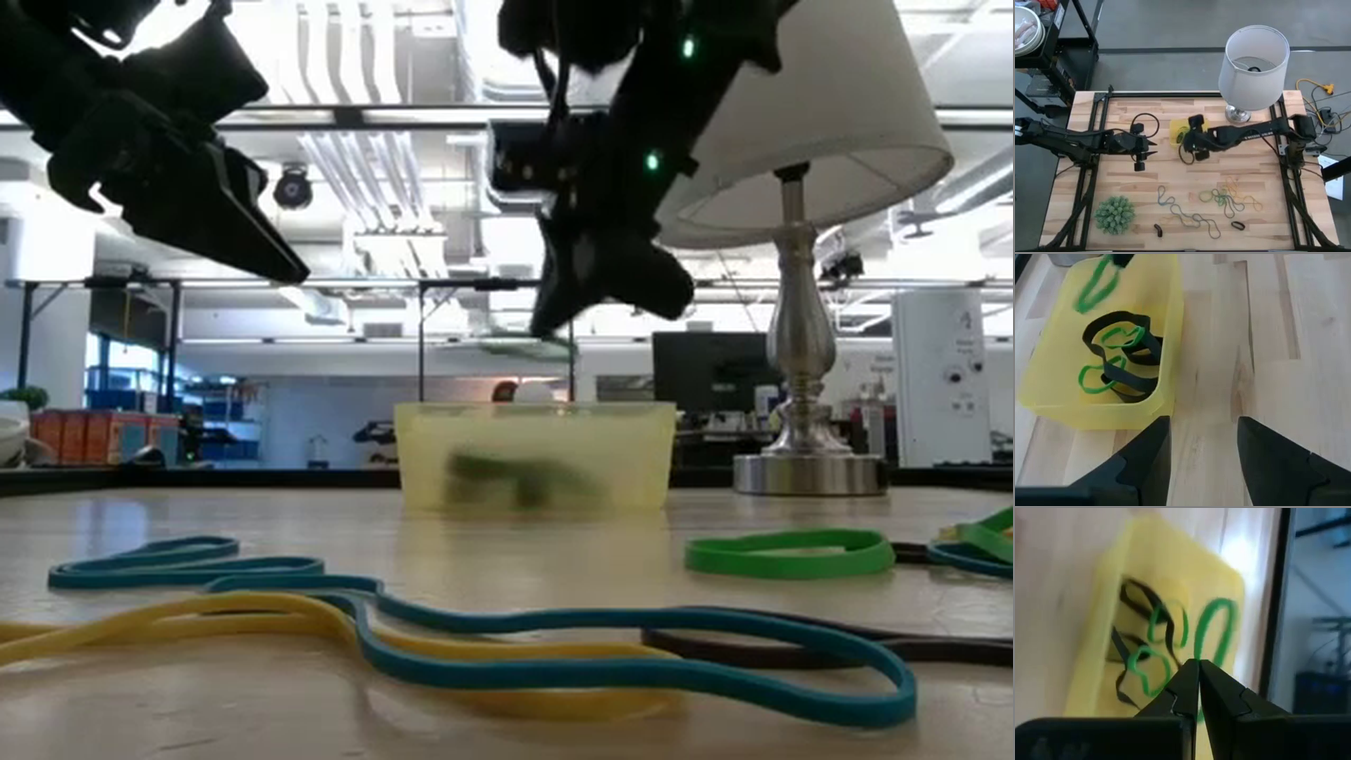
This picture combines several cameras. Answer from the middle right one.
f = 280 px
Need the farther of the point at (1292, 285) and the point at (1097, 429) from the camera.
The point at (1292, 285).
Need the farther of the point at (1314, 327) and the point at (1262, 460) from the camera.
The point at (1314, 327).
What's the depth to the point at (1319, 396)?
24.5cm.
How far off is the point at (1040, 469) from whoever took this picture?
26.7cm.
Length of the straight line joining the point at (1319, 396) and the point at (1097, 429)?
20.5cm.
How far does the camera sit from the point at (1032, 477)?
26.5cm.
